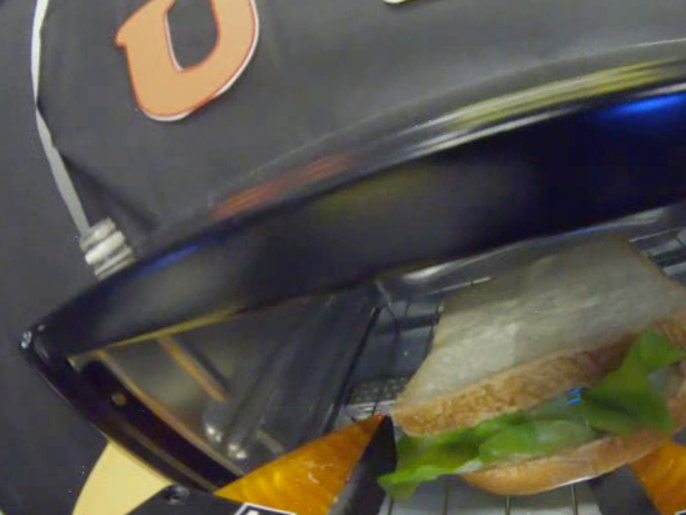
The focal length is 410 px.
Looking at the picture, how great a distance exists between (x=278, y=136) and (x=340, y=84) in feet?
0.358

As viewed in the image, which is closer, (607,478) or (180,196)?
(607,478)

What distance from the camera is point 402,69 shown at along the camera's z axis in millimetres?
413

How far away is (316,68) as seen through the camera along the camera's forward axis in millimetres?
445

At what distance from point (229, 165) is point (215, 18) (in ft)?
0.821

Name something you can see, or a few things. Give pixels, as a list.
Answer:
- sandwich (549, 370)
- open electric oven (544, 181)

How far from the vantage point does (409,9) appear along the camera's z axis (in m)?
0.382

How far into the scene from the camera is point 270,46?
0.448 m

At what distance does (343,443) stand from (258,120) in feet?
1.530

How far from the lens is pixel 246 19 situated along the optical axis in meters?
0.450

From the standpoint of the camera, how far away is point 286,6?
16.70 inches

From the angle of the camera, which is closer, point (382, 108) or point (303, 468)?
point (303, 468)

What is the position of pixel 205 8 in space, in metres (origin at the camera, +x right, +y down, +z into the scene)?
(-0.241, -0.396, 0.452)

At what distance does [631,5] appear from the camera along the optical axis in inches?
11.30

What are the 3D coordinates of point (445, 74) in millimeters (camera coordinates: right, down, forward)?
(101, -236, 399)

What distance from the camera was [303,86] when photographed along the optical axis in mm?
460

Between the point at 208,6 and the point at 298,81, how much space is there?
8.86 inches

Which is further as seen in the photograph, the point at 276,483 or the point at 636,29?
the point at 636,29
